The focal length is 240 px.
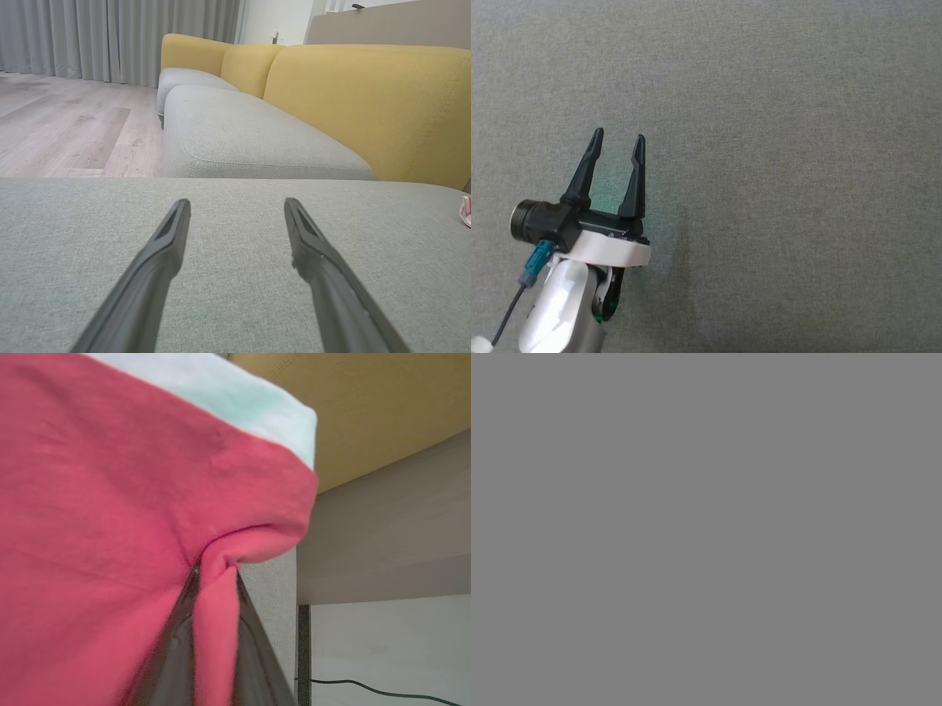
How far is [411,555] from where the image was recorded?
1.388 feet

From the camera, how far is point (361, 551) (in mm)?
474

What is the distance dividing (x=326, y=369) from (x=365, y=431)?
0.405 feet

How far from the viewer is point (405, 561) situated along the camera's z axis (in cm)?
42.9

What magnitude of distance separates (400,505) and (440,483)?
0.062 meters

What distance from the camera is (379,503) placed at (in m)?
0.473

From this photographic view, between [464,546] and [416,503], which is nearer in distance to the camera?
[464,546]

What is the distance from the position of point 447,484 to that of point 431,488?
0.83 inches

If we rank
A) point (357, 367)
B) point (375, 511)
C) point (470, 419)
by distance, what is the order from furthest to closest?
point (375, 511) > point (470, 419) > point (357, 367)

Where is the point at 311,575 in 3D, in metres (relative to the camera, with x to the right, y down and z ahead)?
(0.163, 0.102, 0.536)

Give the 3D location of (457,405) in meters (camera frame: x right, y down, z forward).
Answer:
(0.306, -0.171, 0.361)

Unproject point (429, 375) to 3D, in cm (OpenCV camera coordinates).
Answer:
(24.2, -19.3, 32.7)

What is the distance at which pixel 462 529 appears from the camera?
1.259ft

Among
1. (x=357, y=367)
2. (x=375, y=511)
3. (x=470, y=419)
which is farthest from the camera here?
(x=375, y=511)

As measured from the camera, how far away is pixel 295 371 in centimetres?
34.4

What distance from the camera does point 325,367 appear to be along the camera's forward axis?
0.330 metres

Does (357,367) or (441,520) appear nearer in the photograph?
(357,367)

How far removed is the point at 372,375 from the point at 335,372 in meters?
0.047

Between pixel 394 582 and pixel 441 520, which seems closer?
pixel 441 520

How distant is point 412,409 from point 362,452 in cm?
8.9

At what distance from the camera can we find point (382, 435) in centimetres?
40.9

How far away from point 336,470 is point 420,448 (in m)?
0.129

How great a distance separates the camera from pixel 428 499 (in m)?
0.423
